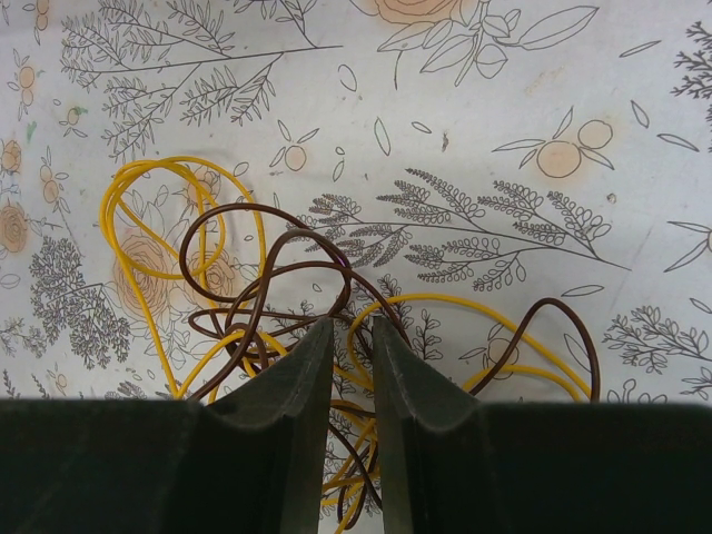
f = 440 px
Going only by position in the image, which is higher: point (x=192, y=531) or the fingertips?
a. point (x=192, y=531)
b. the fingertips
b
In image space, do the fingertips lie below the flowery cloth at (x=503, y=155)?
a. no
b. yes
b
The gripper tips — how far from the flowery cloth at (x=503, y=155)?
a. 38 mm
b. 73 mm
b
